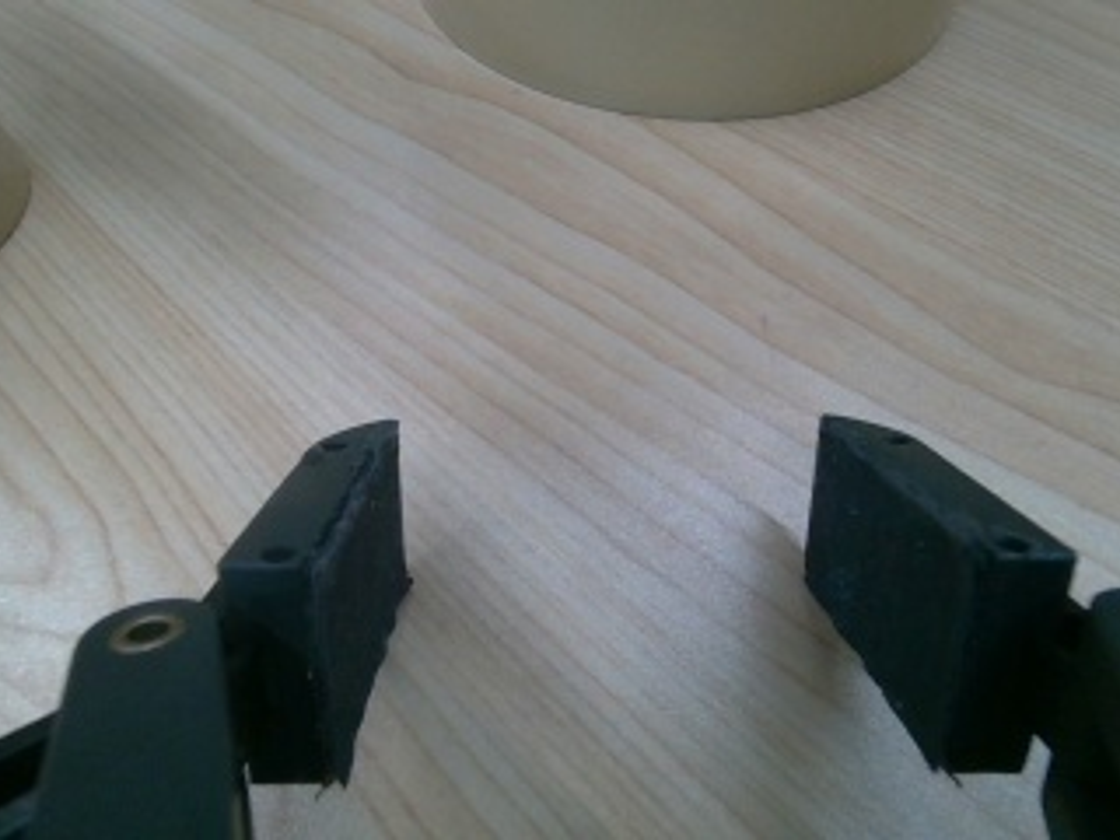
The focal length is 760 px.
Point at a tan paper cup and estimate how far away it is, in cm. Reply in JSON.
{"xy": [698, 61], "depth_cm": 14.4}
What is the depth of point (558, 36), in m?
0.148
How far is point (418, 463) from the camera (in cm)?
11.5
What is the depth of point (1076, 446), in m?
0.116
